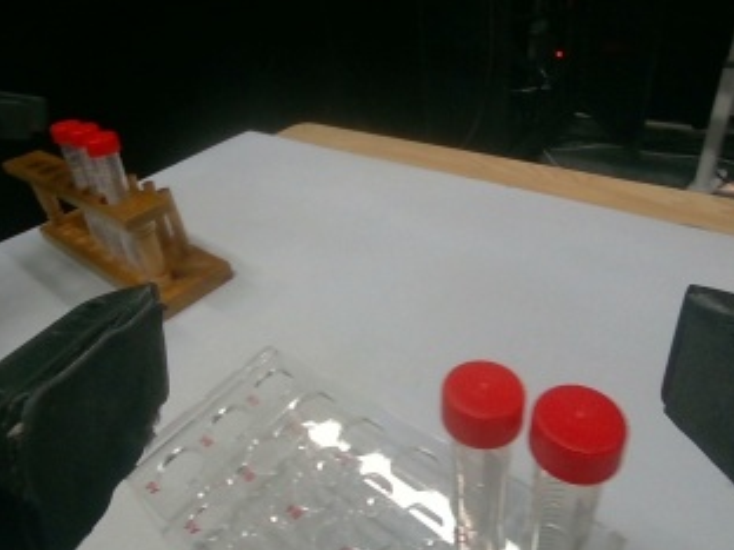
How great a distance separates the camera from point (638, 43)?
1.496 metres

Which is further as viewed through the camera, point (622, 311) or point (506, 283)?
point (506, 283)

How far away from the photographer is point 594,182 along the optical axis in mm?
507

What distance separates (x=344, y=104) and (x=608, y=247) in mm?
1578

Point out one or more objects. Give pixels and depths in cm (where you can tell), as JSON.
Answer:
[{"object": "rack", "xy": [116, 229]}, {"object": "tray", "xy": [274, 461], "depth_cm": 18.4}]

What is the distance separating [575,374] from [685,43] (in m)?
2.091

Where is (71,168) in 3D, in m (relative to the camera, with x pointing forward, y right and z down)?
(0.385, -0.225, -0.082)

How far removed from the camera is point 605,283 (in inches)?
13.81

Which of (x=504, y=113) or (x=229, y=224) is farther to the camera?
(x=504, y=113)

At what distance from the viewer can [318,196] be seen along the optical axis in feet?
1.698

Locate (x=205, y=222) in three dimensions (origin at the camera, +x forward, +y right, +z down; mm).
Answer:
(504, -159, -52)

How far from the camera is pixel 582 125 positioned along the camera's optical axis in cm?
216.0

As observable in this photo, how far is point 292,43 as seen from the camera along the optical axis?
155.5 cm

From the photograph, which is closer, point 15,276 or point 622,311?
point 622,311

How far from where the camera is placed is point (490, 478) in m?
0.135

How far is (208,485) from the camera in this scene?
17.9 cm

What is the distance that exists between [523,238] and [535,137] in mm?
1659

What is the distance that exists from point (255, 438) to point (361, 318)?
6.59 inches
